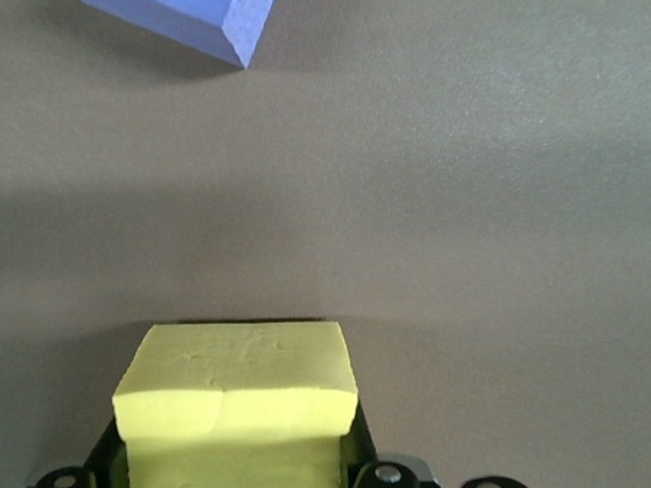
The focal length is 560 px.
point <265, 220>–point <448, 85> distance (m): 0.077
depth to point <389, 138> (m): 0.192
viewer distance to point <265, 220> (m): 0.192
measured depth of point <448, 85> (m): 0.191
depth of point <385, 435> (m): 0.208
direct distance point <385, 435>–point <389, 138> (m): 0.107
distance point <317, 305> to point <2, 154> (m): 0.123
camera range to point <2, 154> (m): 0.184
